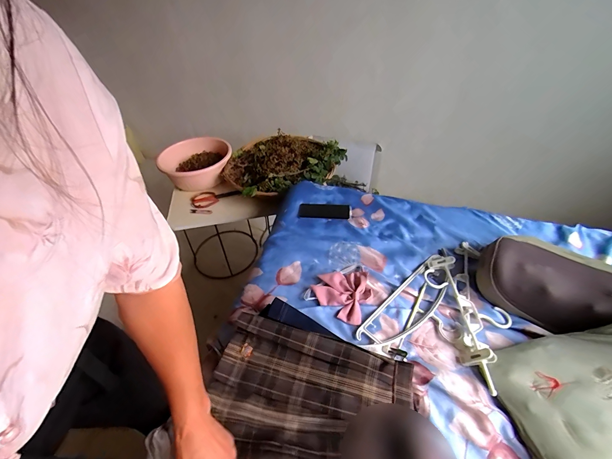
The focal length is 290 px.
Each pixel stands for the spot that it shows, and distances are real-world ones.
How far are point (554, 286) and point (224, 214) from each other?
3.435 ft

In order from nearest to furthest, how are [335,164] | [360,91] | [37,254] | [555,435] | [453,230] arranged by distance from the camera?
[37,254]
[555,435]
[453,230]
[335,164]
[360,91]

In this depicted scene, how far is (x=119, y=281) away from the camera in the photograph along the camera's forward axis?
339mm

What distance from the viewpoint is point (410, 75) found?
3.454 ft

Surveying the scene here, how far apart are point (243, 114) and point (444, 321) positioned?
1.851 meters

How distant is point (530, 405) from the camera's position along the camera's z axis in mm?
517

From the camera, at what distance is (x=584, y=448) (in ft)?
1.523

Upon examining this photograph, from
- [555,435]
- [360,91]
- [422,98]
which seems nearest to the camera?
[555,435]

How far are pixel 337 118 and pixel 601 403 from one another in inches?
56.27

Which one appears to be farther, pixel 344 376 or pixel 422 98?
pixel 422 98

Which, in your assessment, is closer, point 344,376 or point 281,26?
point 344,376

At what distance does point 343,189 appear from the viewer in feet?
3.329

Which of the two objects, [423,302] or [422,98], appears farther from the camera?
[422,98]

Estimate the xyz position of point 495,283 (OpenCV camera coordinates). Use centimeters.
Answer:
(43.5, 12.4, 67.2)

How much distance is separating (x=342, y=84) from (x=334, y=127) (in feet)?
0.765

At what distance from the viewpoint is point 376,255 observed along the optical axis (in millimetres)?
791

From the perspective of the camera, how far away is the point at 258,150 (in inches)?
49.99

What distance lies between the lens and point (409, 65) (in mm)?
1038

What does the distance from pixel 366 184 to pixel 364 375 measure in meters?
1.231

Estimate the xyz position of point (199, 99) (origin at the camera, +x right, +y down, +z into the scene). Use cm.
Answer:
(-75.7, -92.3, 207.8)

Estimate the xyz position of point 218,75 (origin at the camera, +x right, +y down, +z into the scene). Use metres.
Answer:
(-0.578, -1.021, 1.930)

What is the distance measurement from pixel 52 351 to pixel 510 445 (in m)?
0.675

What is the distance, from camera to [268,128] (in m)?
1.980
